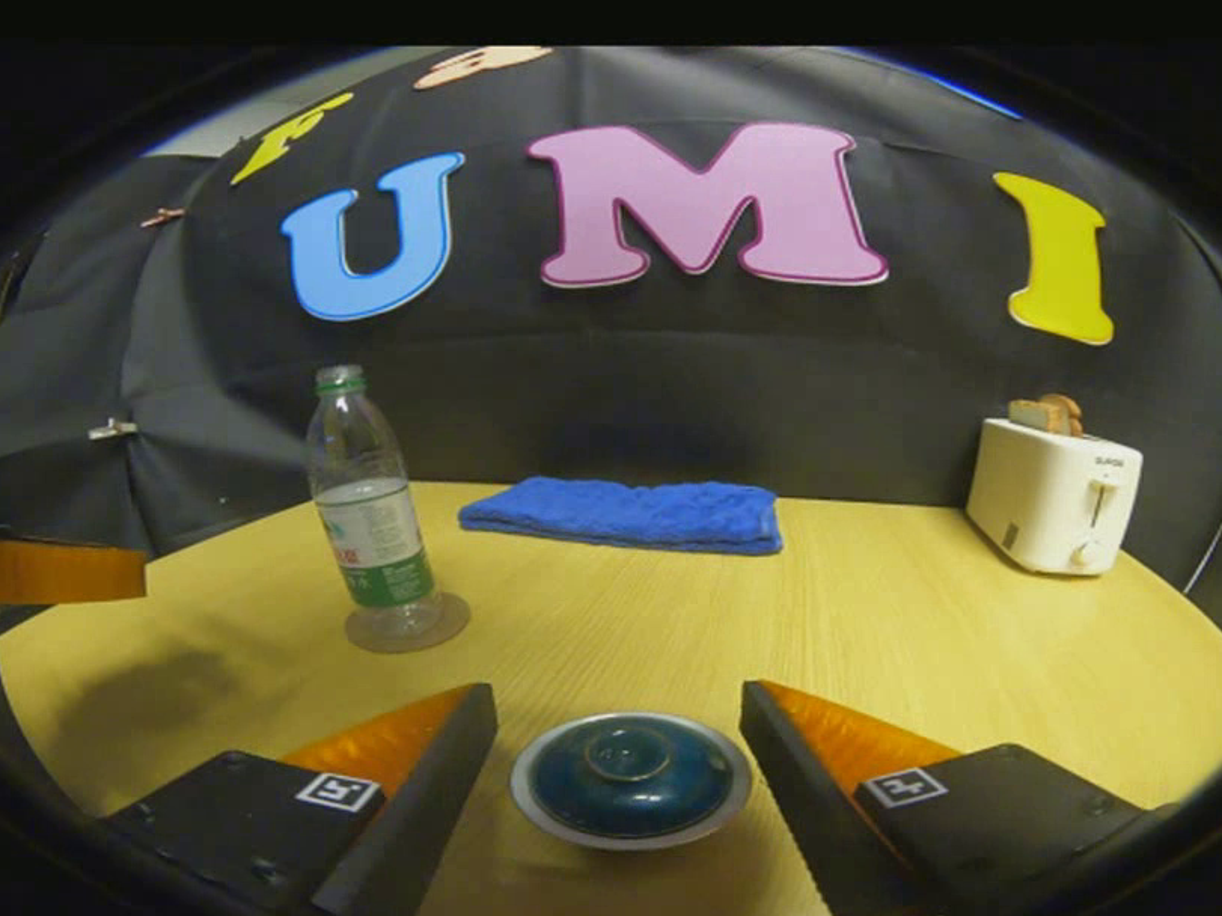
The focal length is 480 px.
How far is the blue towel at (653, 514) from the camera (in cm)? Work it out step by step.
Real size ~ 33.7 cm
Edge pixels: (468, 505), (778, 521)
Size in the image = sqrt((778 - 468)**2 + (521 - 505)**2) = 310 px
Distance = focal length * real size / size in the image = 480 * 33.7 / 310 = 52.2 cm
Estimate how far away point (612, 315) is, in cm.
51.7
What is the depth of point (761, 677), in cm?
26.0
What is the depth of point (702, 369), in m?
0.528
